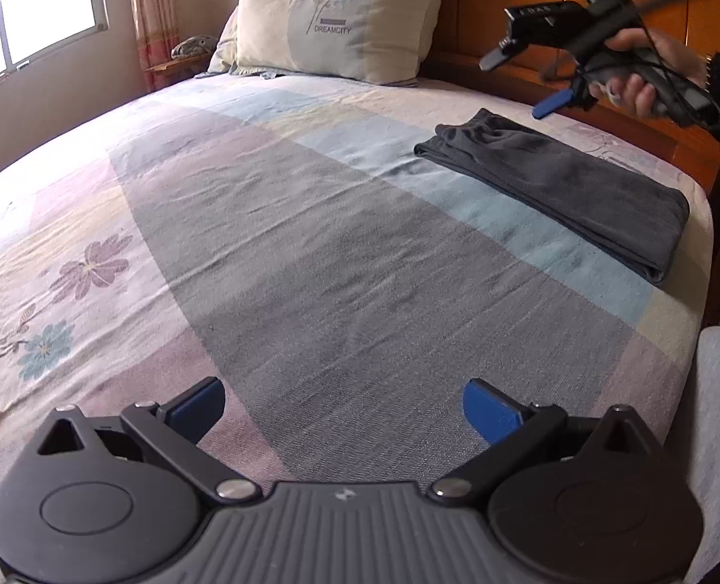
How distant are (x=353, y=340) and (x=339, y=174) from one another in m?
0.23

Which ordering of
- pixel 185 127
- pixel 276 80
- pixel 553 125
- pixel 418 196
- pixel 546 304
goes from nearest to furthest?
1. pixel 546 304
2. pixel 418 196
3. pixel 553 125
4. pixel 185 127
5. pixel 276 80

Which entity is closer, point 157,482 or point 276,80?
point 157,482

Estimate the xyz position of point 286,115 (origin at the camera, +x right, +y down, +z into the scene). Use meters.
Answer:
(-0.128, -0.312, 0.586)

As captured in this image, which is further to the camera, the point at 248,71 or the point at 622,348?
the point at 248,71

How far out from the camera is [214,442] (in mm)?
182

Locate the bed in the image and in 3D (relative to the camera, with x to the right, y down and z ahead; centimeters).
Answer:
[299,237], at (-5.2, -4.7, 31.2)

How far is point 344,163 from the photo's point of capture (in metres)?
0.42

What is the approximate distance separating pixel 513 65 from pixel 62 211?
88.5 centimetres

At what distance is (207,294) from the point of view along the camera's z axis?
0.877 feet

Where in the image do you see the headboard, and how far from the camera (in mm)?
(487, 26), 621 mm

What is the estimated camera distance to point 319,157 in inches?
17.28

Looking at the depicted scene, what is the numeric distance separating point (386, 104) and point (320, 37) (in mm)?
317

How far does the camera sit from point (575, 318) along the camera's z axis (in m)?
0.24

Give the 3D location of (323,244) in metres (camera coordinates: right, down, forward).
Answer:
(-0.030, -0.040, 0.304)

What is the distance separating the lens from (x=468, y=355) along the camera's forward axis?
0.724ft

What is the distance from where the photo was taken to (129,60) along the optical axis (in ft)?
5.32

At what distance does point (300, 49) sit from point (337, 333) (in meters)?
0.84

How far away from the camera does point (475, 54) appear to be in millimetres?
683
